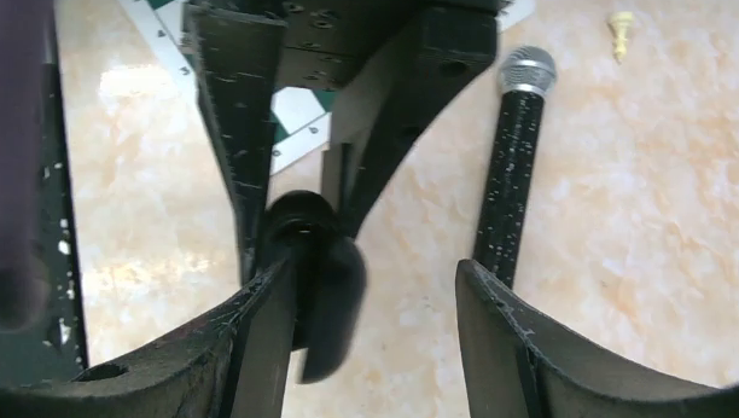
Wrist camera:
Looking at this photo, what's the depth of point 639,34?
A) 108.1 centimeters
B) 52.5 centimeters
B) 52.5 centimeters
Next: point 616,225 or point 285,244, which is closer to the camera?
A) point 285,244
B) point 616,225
A) point 285,244
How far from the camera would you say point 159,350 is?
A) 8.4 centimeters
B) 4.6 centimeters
A) 8.4 centimeters
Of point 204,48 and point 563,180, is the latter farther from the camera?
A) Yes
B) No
A) Yes
